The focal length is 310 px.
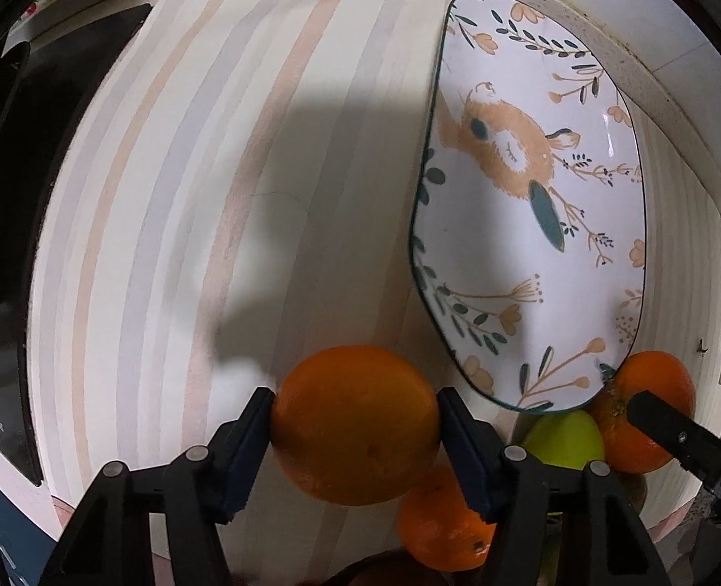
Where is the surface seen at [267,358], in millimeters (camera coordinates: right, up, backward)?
(-37, -26, -119)

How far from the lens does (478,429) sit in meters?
0.082

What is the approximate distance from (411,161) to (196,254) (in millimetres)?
101

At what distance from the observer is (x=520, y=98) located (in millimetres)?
131

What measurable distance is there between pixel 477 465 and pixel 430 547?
68mm

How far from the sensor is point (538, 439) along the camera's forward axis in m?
0.120

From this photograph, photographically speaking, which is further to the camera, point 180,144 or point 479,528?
point 180,144

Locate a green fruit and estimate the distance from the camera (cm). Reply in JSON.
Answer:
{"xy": [566, 440], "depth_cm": 11.0}

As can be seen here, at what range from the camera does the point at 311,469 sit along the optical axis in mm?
87

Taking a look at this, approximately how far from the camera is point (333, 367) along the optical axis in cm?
9.8

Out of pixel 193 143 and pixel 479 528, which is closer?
pixel 479 528

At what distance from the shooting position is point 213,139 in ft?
0.384

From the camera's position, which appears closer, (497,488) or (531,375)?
(497,488)

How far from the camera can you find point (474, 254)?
120 millimetres

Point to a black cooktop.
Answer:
(4, 231)

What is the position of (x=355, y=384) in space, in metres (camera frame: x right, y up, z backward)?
(-0.001, -0.028, -0.093)

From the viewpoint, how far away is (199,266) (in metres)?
0.116

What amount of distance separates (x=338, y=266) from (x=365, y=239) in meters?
0.016

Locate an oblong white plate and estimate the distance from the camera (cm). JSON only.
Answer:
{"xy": [533, 211], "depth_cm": 12.9}

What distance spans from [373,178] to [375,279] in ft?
0.143

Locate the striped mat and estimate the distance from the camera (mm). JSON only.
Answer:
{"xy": [191, 221], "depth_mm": 116}
